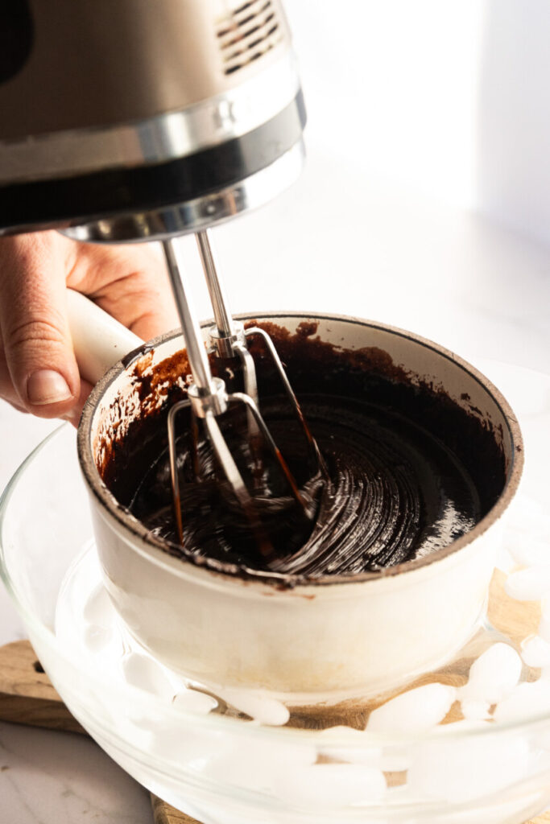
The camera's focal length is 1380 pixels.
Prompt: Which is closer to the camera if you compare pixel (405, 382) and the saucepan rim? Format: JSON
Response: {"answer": "saucepan rim"}

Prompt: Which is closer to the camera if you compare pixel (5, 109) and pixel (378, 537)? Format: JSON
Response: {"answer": "pixel (5, 109)"}

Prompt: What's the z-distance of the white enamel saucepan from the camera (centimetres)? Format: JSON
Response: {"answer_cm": 48.0}

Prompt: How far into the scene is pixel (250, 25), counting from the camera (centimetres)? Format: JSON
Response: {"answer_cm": 42.3}

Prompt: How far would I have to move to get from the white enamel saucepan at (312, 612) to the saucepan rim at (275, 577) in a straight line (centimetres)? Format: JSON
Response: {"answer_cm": 1.9}

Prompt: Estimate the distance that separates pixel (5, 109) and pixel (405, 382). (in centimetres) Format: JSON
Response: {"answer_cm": 24.3}

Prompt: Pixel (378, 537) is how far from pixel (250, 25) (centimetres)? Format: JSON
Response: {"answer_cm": 22.2}

